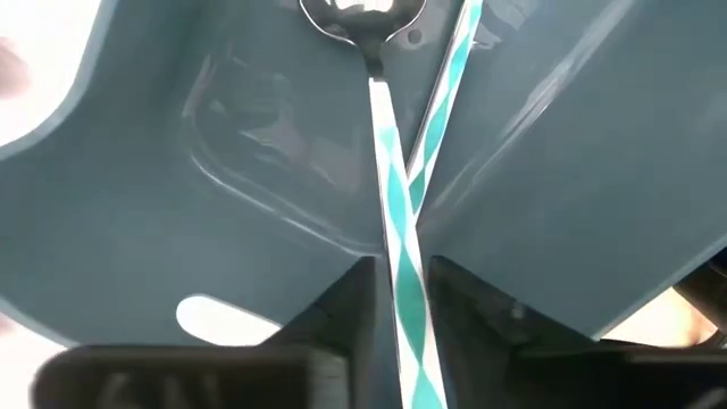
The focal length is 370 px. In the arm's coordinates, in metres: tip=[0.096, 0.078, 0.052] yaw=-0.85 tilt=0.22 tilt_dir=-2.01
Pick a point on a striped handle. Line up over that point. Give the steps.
Striped handle: at (429, 136)
Spot straight below the gripper: (399, 269)
Offset right in the image: about 0.020 m
Offset up in the image: about 0.021 m
Image right, in the arm's axes = (cos(yaw), sin(yaw)) = (cos(-0.85), sin(-0.85)) = (0.660, -0.751)
Image up, in the arm's axes = (-sin(yaw), cos(yaw)) = (0.751, 0.660)
Move = offset right * image right + offset up * image up = 0.020 * (0.660, -0.751) + 0.021 * (0.751, 0.660) = (0.029, -0.001) m
Target = tip + move = (0.096, 0.078) + (0.029, -0.001) = (0.125, 0.077) m
Distance to move = sqrt(0.029^2 + (-0.001)^2) = 0.029 m
Lined up already (within 0.02 m)? 0.029 >= 0.02, so no
